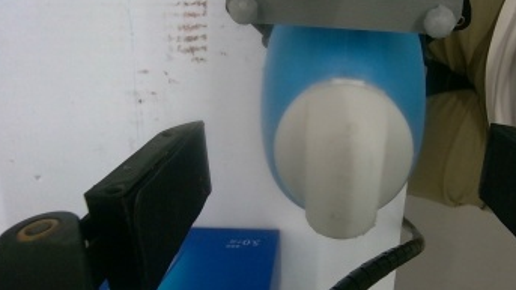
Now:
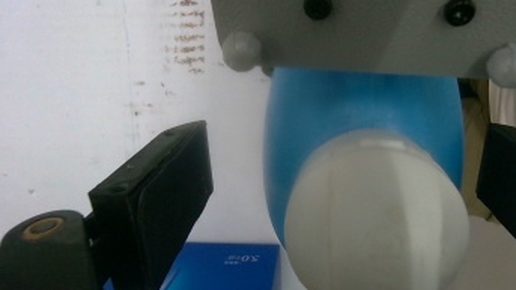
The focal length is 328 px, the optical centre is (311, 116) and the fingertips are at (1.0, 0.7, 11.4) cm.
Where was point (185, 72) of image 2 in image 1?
[188, 61]
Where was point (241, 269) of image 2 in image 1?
[242, 252]
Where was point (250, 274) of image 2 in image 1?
[251, 257]
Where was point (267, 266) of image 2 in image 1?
[267, 250]
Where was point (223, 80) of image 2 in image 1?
[225, 69]
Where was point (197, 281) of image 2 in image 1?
[200, 264]
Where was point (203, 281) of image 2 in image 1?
[206, 264]
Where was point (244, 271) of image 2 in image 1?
[245, 254]
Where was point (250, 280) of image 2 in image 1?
[251, 262]
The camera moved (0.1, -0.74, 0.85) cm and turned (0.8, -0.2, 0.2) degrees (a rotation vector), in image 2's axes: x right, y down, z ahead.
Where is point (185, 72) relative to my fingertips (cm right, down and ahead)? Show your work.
In image 1: (188, 61)
Lens distortion: small
With the camera's turn undone = (188, 61) rotated by (-0.8, 0.2, -0.2) degrees = (189, 66)
Parallax in y = 66 - 72 = -6 px, too small to triangulate
Depth ~ 33.1 cm
Right of the camera = (x - centre x) * depth / focal length = (185 - 311) * 33.1 / 328 = -12.7 cm
Down from the camera = (y - centre y) * depth / focal length = (72 - 116) * 33.1 / 328 = -4.4 cm
From the fingertips = (right, down, depth) - fingertips = (-12.7, -4.4, 33.1) - (1.0, 0.7, 11.4) = (-13.7, -5.1, 21.7) cm
Between the fingers? no
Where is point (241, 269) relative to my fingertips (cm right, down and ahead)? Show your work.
In image 1: (242, 252)
Lens distortion: small
With the camera's turn undone = (242, 252) rotated by (-0.8, 0.2, -0.2) degrees = (243, 258)
Parallax in y = 258 - 269 = -11 px
Pixels from centre = 258 - 116 = 142 px
Depth = (focal length * move down - pixels from centre * move ahead) / parallax = (328 * (-0.74) - 142 * 0.85) / (-11) = (-242.72 - 120.7) / (-11) = -363.42 / (-11) = 33.0 cm
Right of the camera ~ -7.2 cm
Down from the camera ~ 15.6 cm
From the fingertips = (right, down, depth) - fingertips = (-7.2, 15.6, 33.0) - (1.0, 0.7, 11.4) = (-8.2, 14.9, 21.6) cm
Between the fingers? no
